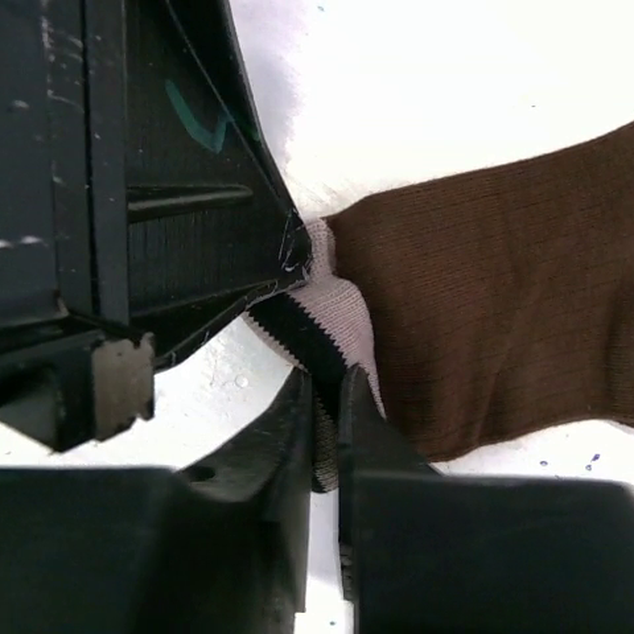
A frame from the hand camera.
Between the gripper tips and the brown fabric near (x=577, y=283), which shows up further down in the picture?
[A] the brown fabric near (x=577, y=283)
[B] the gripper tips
B

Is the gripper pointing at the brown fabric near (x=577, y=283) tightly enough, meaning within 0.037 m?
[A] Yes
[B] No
B

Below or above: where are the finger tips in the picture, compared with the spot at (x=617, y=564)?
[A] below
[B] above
B

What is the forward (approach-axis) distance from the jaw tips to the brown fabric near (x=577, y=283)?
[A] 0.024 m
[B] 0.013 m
A

